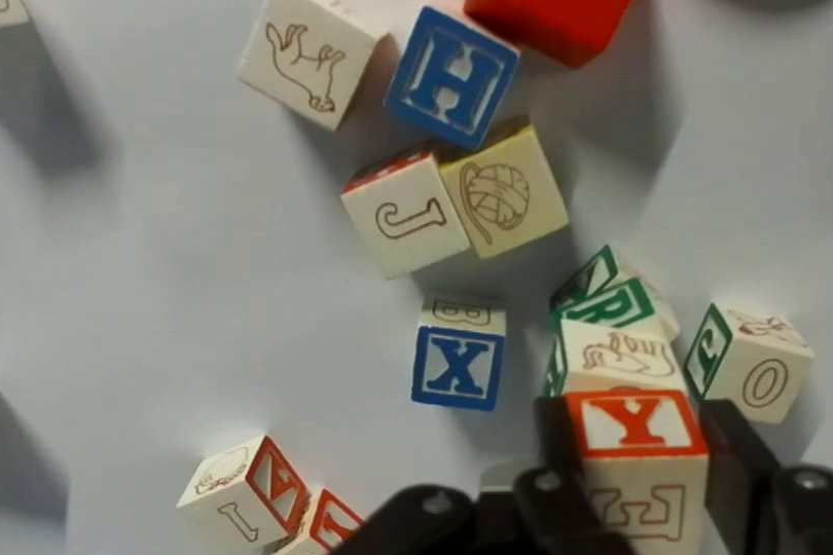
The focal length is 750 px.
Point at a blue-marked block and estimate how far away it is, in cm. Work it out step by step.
Position in the image: (448, 87)
Edges: (428, 130), (475, 26)
Span in pixels = sqrt((475 - 428)^2 + (130 - 26)^2) = 114 px
Physical span ≈ 3.0 cm
Distance = focal length * physical span / span in pixels = 750 * 3.0 / 114 = 19.7 cm
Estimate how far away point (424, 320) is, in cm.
24.5
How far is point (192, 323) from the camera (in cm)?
27.4
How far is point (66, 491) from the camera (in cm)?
31.2
